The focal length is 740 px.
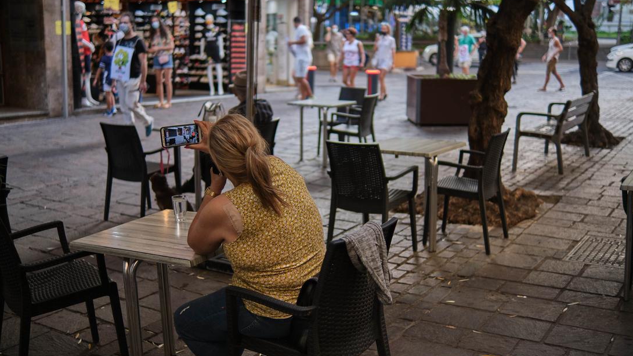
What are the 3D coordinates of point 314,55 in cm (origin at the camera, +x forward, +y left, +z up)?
(3131, 10, 518)

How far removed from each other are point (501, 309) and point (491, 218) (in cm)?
214

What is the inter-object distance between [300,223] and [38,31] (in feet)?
38.6

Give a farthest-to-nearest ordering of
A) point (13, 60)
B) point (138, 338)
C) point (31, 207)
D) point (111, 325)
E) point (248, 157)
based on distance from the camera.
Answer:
point (13, 60)
point (31, 207)
point (111, 325)
point (138, 338)
point (248, 157)

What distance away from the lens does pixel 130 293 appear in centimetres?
347

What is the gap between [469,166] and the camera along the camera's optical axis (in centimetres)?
568

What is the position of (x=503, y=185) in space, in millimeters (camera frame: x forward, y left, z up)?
(7376, -1856, -78)

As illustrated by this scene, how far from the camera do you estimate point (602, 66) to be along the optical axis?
31472mm

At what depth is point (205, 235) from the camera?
305 cm

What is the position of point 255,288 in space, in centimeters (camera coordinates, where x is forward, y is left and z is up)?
(303, 25, -45)

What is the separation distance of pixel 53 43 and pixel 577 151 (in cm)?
922

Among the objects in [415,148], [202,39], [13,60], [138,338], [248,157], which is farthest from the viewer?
[202,39]

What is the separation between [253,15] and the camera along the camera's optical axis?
5269 millimetres

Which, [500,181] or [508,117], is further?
[508,117]

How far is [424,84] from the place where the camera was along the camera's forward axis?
13133 mm

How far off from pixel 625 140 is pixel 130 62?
779 cm

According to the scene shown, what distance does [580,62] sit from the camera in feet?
36.6

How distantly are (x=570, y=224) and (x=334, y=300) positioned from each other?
4.37 m

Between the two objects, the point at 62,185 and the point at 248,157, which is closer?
the point at 248,157

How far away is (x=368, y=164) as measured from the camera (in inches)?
218

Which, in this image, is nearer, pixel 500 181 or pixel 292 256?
pixel 292 256

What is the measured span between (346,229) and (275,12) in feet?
50.9

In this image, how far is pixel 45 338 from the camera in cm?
422
